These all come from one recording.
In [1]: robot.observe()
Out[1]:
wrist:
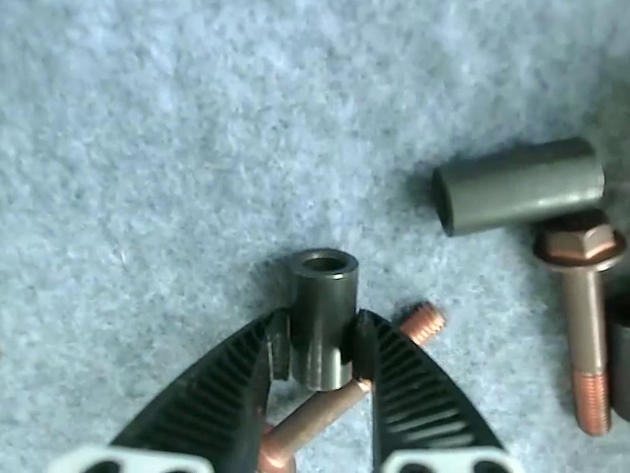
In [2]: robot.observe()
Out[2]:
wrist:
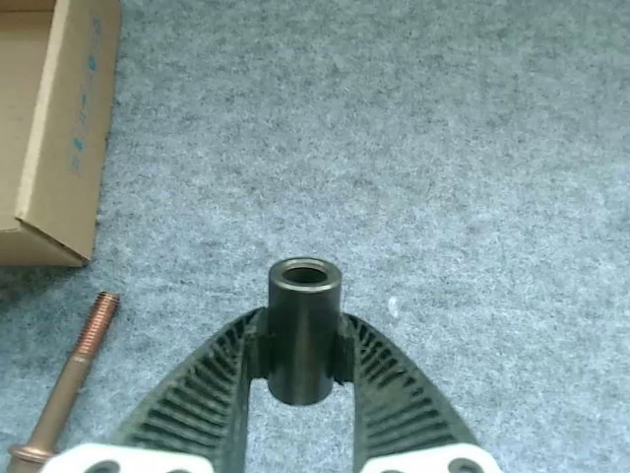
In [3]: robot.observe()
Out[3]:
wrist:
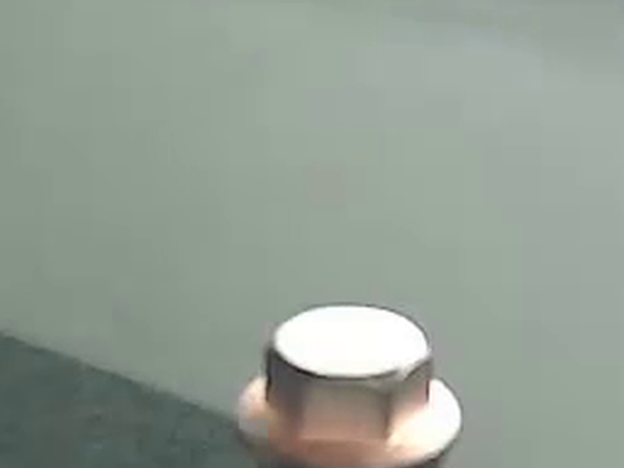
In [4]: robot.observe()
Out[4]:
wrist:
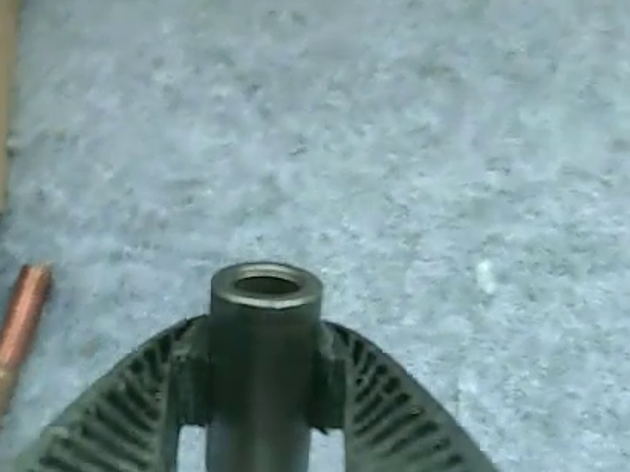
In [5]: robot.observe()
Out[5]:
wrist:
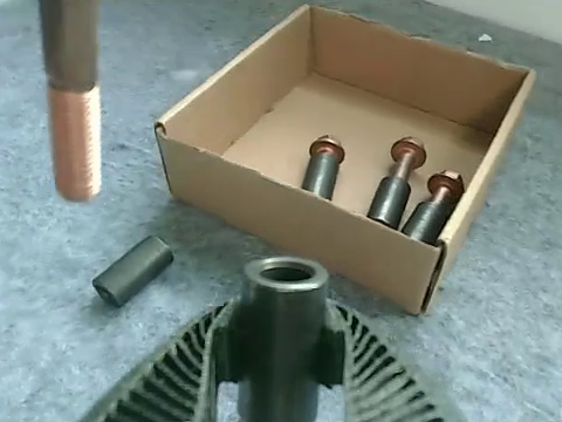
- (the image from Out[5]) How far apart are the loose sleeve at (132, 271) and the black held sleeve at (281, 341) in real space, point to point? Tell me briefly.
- ~150 millimetres
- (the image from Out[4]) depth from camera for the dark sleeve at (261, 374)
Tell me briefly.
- Around 113 millimetres.
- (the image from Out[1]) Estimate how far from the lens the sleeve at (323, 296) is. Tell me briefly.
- 106 millimetres from the camera.
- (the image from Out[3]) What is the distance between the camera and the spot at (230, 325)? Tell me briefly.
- Somewhere near 523 millimetres.
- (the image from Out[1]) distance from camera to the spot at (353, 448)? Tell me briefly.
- It's about 146 millimetres away.
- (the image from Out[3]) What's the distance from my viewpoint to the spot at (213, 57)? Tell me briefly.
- 484 millimetres from the camera.
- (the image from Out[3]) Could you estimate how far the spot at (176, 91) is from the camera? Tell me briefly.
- 500 millimetres.
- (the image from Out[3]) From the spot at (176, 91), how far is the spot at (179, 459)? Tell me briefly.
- My estimate is 166 millimetres.
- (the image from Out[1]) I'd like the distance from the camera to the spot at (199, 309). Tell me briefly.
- 127 millimetres.
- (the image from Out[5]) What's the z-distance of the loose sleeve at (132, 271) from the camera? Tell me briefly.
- It's roughly 248 millimetres from the lens.
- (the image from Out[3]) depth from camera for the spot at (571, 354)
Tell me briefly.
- It's about 431 millimetres away.
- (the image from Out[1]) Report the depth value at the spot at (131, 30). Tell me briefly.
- 102 millimetres.
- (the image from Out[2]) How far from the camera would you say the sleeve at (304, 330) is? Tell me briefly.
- Approximately 105 millimetres.
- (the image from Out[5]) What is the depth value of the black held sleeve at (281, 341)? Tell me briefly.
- Looks like 113 millimetres.
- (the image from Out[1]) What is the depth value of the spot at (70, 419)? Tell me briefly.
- 141 millimetres from the camera.
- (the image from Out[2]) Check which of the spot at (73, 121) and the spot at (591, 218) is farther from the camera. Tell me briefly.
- The spot at (591, 218) is the more distant one.
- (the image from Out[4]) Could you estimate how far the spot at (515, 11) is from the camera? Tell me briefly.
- The depth is 213 millimetres.
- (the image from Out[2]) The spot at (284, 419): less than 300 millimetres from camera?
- Yes
